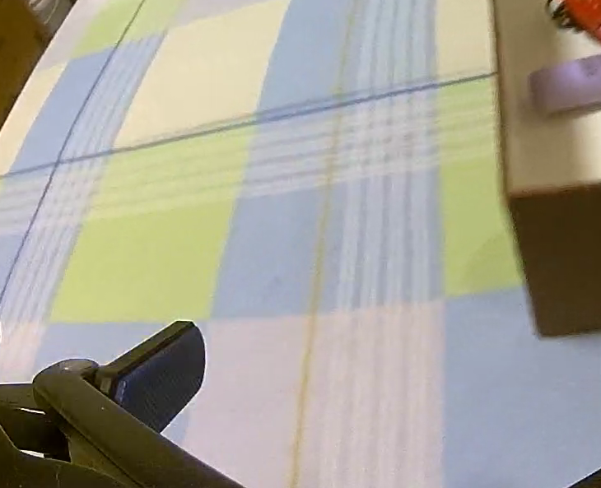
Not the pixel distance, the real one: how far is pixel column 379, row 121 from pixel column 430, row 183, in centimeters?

approx. 7.2 cm

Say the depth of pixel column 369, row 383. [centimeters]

approx. 31.0 cm

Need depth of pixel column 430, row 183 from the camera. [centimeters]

approx. 37.1 cm

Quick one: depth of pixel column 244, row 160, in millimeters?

approx. 450 mm

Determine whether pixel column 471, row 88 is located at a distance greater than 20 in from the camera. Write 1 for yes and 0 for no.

0

